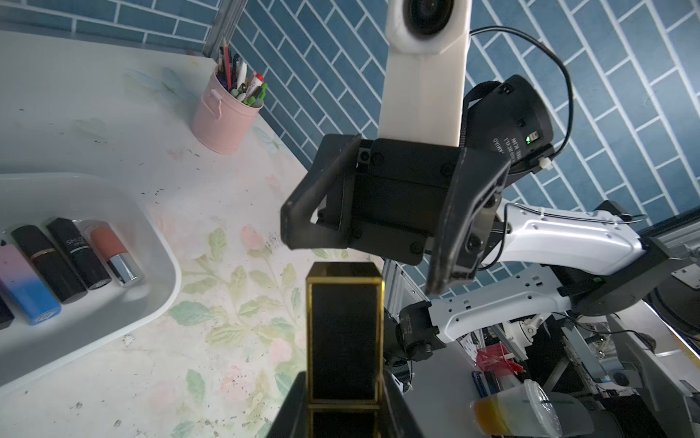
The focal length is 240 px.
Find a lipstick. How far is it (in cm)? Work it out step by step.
Pixel: (110, 248)
Opposite edges: (92, 223), (136, 283)
Size in pixels = √((136 − 92)² + (283 − 223)²) = 74 px
Physical size ≈ 8.4 cm
Distance = focal length × physical size / size in pixels = 240 × 8.4 / 74 = 27.2 cm
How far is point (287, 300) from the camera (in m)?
0.426
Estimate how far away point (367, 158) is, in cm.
14.7
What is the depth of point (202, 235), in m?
0.375
